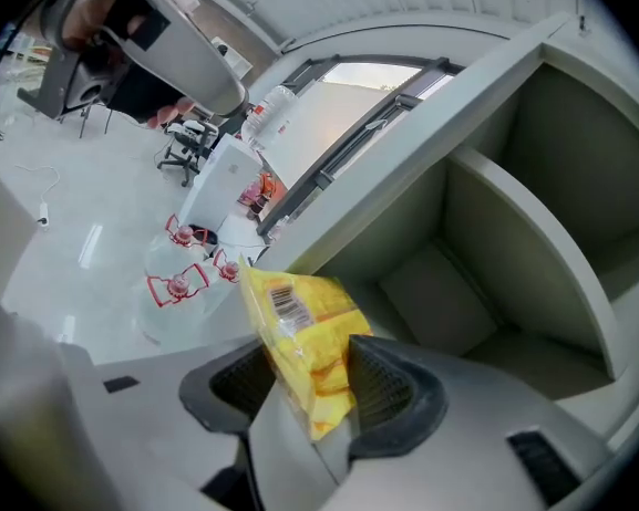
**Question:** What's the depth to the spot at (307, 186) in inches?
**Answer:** around 46.8 inches

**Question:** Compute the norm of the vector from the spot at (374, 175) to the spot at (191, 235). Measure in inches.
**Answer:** around 31.5 inches

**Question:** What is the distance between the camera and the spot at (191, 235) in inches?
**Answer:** around 24.5 inches

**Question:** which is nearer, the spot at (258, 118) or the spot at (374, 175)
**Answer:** the spot at (374, 175)

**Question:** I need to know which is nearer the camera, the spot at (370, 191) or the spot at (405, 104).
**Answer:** the spot at (370, 191)

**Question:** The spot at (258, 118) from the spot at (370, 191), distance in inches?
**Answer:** around 45.8 inches

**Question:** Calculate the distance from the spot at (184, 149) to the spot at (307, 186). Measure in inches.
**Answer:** around 65.3 inches

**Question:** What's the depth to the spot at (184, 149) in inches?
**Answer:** around 55.4 inches

